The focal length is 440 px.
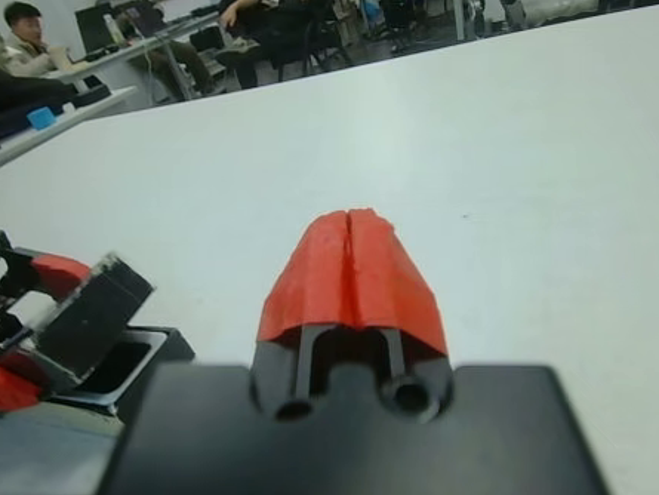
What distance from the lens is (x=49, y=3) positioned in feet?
9.494

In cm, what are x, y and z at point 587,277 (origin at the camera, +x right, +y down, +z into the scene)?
(10.2, 1.2, 17.1)

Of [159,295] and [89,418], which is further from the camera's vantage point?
[159,295]

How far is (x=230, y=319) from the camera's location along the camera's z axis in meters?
0.223

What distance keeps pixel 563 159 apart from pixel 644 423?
164 mm

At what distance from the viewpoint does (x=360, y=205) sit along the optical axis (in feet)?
0.896

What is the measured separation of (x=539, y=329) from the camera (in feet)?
0.520

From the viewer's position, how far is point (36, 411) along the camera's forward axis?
0.195 meters

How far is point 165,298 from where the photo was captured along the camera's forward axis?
0.257 m

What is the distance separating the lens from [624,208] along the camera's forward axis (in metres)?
0.196

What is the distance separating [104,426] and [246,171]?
0.243m

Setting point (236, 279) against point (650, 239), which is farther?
point (236, 279)

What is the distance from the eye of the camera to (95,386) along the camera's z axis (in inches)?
7.04

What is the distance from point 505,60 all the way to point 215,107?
1.220ft

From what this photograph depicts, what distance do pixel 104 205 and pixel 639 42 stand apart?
0.477 metres

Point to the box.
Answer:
(154, 354)

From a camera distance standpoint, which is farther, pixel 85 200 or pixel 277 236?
pixel 85 200

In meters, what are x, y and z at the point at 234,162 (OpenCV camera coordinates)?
(-0.086, -0.077, 0.408)
